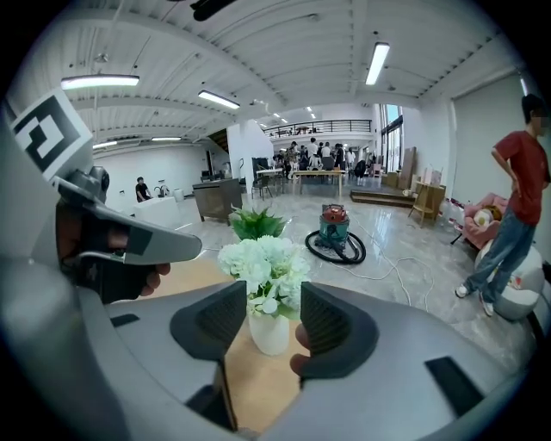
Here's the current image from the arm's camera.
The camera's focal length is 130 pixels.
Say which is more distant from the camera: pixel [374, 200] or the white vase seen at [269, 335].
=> Pixel [374, 200] sits farther back.
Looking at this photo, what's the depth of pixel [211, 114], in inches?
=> 117.9 in or so.
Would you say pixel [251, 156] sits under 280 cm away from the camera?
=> No.
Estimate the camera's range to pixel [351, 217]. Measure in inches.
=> Approximately 81.5 in.
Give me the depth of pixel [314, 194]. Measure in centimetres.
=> About 368.8 cm from the camera.
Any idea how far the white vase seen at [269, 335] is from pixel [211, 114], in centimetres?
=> ~469.4 cm
